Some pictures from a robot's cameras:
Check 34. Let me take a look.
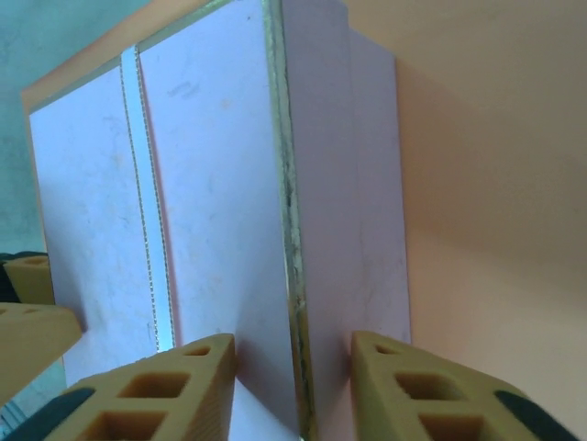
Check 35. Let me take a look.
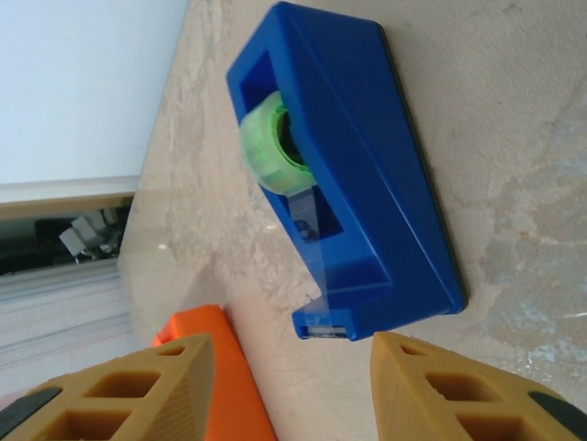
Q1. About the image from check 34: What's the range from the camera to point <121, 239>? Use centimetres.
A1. 12.0 cm.

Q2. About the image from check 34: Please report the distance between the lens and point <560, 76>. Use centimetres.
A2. 10.0 cm.

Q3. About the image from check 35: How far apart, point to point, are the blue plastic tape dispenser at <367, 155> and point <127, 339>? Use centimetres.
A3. 92.1 cm.

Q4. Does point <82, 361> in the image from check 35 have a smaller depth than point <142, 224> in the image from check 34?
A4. No.

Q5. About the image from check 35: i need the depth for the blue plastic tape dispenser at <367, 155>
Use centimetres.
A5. 15.5 cm.

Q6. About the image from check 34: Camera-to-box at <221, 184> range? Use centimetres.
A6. 9.1 cm.

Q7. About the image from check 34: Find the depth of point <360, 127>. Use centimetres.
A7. 10.8 cm.

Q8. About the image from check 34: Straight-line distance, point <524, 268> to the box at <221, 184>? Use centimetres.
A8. 9.4 cm.

